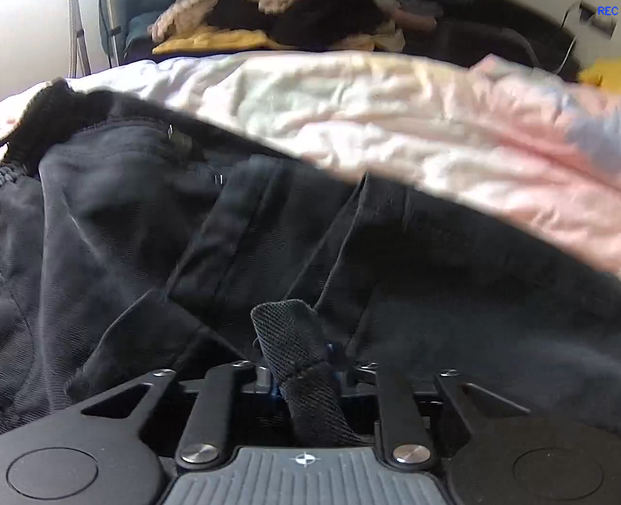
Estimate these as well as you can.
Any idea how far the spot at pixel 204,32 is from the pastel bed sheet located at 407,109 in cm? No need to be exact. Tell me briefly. About 83 centimeters apart.
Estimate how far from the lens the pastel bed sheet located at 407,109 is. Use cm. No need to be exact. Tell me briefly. 36 centimeters from the camera.
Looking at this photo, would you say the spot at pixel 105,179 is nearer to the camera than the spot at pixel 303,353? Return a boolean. False
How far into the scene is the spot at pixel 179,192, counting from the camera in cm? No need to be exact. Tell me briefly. Estimated at 21 centimeters.
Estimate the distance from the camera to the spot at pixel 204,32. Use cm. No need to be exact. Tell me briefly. That's 89 centimeters.
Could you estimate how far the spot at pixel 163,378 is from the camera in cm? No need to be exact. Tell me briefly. 9 centimeters.
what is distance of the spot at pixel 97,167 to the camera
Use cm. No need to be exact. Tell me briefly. Its depth is about 21 centimeters.
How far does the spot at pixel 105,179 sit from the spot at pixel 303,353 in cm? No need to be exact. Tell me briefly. Looks like 17 centimeters.
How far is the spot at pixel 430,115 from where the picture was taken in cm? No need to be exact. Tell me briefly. Its depth is about 37 centimeters.
